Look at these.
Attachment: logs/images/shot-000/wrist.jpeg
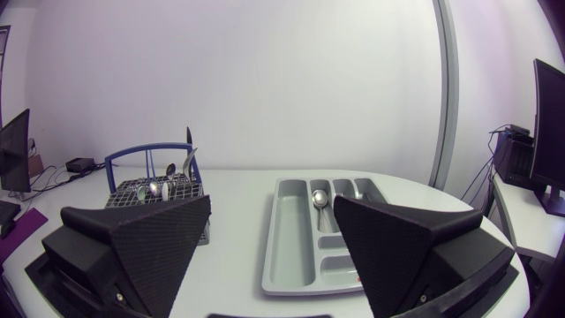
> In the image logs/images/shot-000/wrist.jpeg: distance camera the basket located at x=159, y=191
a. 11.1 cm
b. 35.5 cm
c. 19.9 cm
b. 35.5 cm
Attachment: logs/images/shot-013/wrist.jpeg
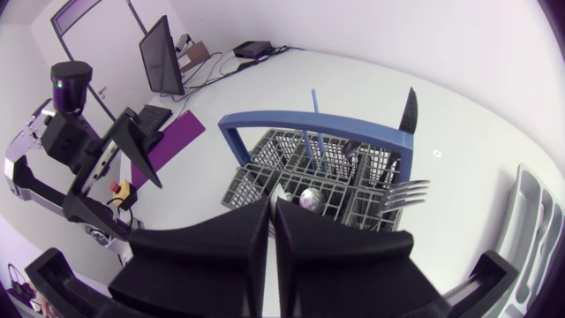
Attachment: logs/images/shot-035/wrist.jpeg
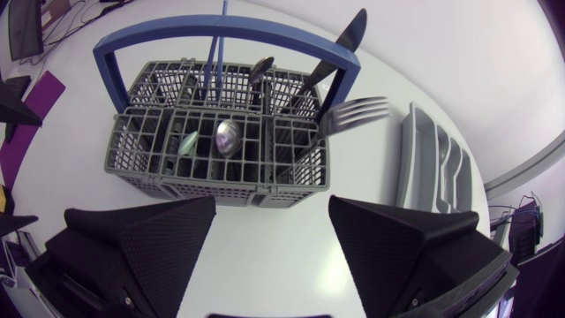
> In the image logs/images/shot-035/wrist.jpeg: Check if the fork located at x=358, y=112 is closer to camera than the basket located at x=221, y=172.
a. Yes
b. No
a. Yes
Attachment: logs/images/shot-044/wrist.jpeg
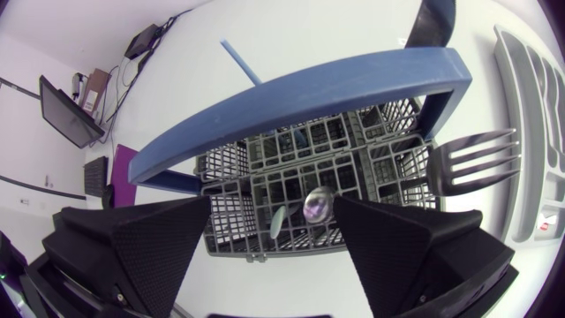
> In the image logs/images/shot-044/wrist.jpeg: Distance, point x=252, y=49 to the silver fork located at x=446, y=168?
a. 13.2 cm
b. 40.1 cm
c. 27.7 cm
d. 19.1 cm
b. 40.1 cm
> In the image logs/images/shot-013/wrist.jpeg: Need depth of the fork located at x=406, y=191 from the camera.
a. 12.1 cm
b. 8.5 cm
a. 12.1 cm
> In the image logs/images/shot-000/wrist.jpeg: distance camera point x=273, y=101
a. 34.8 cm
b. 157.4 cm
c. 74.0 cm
c. 74.0 cm
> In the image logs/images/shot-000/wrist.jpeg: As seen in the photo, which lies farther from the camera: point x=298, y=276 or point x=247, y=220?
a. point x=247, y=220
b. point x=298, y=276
a. point x=247, y=220
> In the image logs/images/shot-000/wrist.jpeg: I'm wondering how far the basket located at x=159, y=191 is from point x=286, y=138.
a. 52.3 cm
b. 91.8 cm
a. 52.3 cm
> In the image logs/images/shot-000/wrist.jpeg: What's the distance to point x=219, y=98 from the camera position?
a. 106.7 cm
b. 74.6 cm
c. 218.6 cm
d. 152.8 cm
b. 74.6 cm
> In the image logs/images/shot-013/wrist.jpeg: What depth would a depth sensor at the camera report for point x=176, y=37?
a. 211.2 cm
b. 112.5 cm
a. 211.2 cm
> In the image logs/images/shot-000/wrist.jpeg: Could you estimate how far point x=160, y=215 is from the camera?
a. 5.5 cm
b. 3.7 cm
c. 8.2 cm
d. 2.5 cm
a. 5.5 cm
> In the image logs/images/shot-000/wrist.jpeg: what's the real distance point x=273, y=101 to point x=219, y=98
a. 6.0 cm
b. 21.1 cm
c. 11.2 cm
b. 21.1 cm
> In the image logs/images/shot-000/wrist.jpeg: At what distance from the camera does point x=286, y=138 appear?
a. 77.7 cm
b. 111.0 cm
a. 77.7 cm
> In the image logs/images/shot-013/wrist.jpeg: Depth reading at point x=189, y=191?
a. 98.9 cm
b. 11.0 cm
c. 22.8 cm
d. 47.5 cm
d. 47.5 cm
